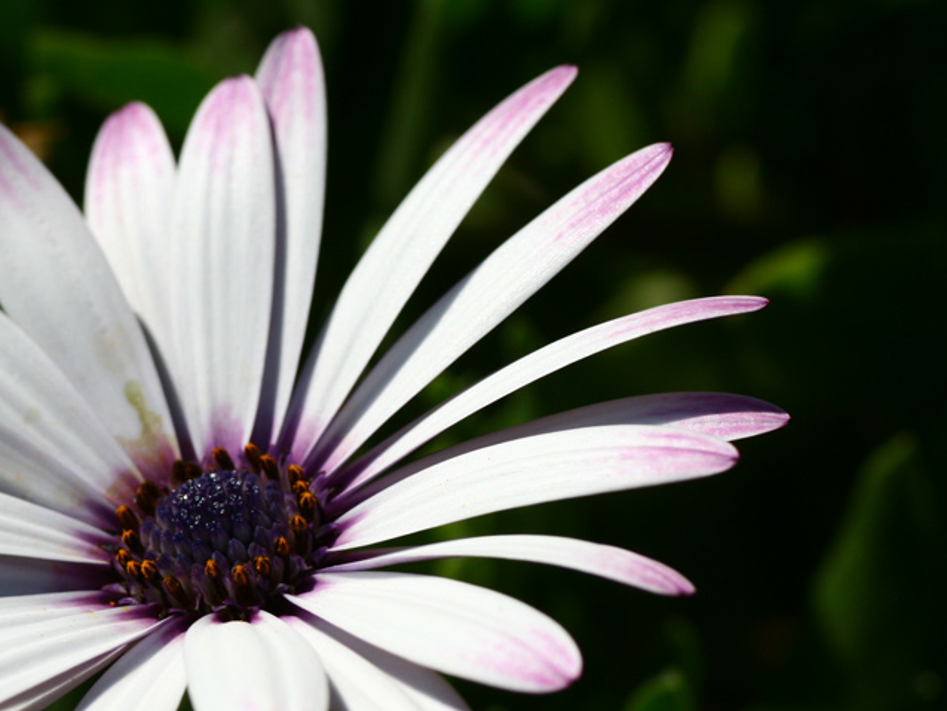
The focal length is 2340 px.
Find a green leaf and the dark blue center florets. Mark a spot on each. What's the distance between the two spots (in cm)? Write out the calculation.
Green leaf: pixel (883, 569), depth ≈ 16.4 cm
Dark blue center florets: pixel (220, 538), depth ≈ 13.8 cm
Offset in the image plane ≈ 4.6 cm
Depth offset = 16.4 − 13.8 = 2.6 cm
Distance = √(offset in the image plane² + depth offset²) = √(4.6² + 2.6²) = 5.3 cm
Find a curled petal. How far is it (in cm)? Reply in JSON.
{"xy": [447, 627], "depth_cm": 11.3}
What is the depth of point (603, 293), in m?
0.20
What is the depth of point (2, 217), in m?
0.14
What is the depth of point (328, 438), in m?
0.14
